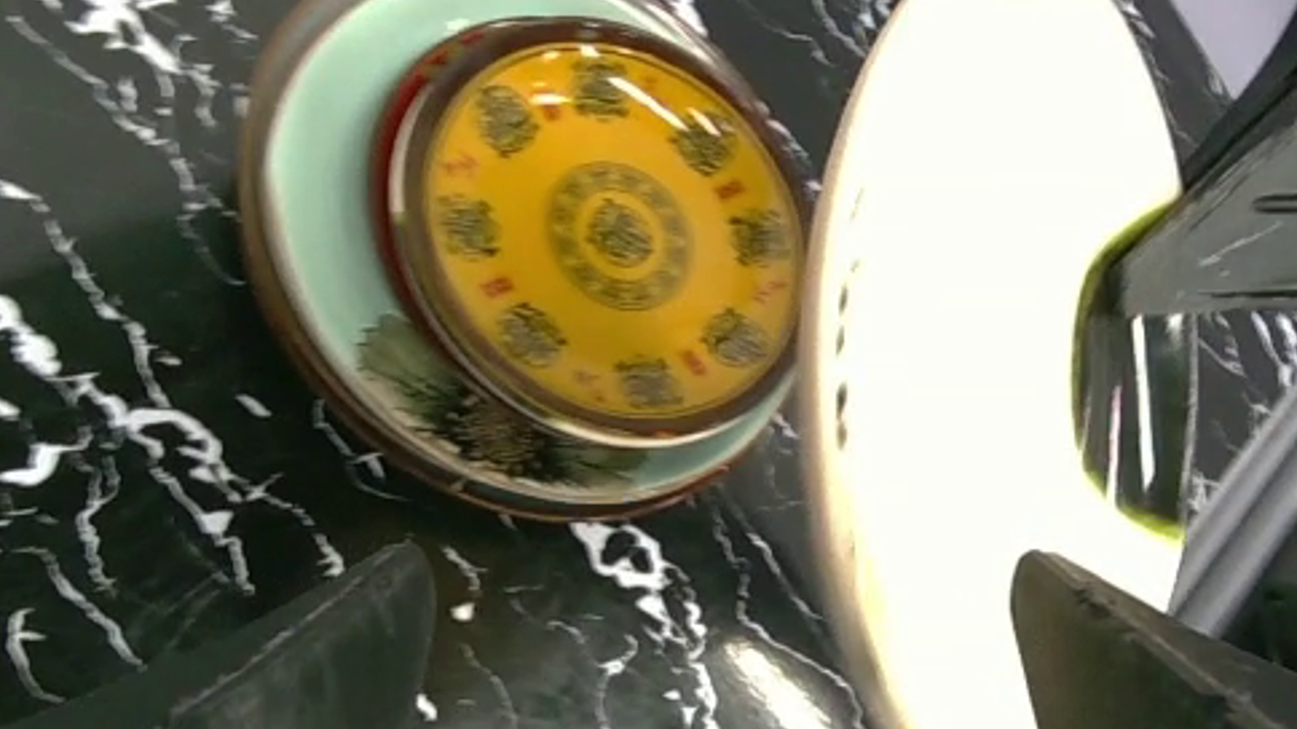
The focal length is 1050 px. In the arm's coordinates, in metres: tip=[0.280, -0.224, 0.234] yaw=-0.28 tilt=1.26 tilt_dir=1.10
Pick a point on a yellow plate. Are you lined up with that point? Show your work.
Yellow plate: at (604, 207)
Going straight down, the gripper lands at: (373, 702)
Offset right in the image ≈ 0.046 m
Offset up in the image ≈ 0.166 m
Image right, in the arm's axes = (cos(yaw), sin(yaw)) = (cos(-0.28), sin(-0.28)) = (0.961, -0.276)
Image up, in the arm's axes = (-sin(yaw), cos(yaw)) = (0.276, 0.961)
Move = offset right × image right + offset up × image up = 0.046 × (0.961, -0.276) + 0.166 × (0.276, 0.961) = (0.090, 0.147) m
Goal = tip + move = (0.280, -0.224) + (0.090, 0.147) = (0.370, -0.077) m
Distance to move = √(0.090² + 0.147²) = 0.172 m
Lined up (within 0.02 m)? 0.172 ≥ 0.02, so no
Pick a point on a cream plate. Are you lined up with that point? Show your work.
Cream plate: at (1000, 146)
Going straight down, the gripper lands at: (373, 702)
Offset right in the image ≈ 0.050 m
Offset up in the image ≈ 0.083 m
Image right, in the arm's axes = (cos(yaw), sin(yaw)) = (cos(-0.28), sin(-0.28)) = (0.961, -0.276)
Image up, in the arm's axes = (-sin(yaw), cos(yaw)) = (0.276, 0.961)
Move = offset right × image right + offset up × image up = 0.050 × (0.961, -0.276) + 0.083 × (0.276, 0.961) = (0.071, 0.066) m
Goal = tip + move = (0.280, -0.224) + (0.071, 0.066) = (0.351, -0.158) m
Distance to move = √(0.071² + 0.066²) = 0.097 m
Lined up (within 0.02 m)? 0.097 ≥ 0.02, so no
